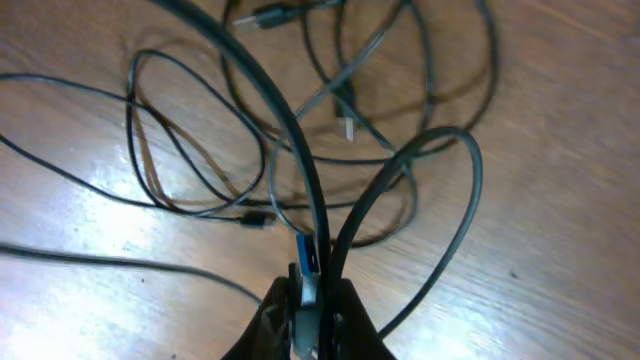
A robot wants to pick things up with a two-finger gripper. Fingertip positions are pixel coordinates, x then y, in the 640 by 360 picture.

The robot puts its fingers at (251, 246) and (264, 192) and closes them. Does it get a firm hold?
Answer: Yes

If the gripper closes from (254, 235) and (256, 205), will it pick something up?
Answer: Yes

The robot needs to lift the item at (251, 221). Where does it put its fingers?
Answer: [[252, 239], [257, 200]]

